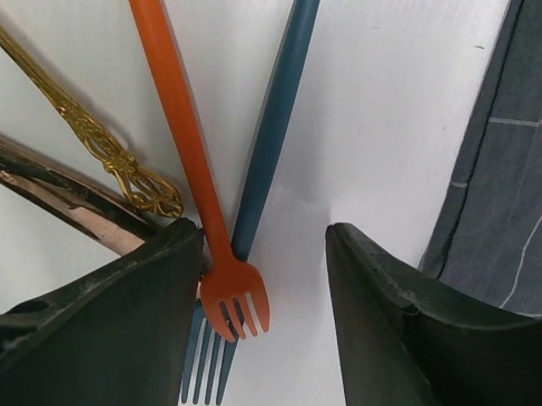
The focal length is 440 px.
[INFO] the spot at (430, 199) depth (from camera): 0.163 m.
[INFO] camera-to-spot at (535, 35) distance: 0.132 m.
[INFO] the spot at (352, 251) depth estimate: 0.110 m.
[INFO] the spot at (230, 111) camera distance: 0.136 m.
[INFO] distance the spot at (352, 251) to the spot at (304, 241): 0.059 m.
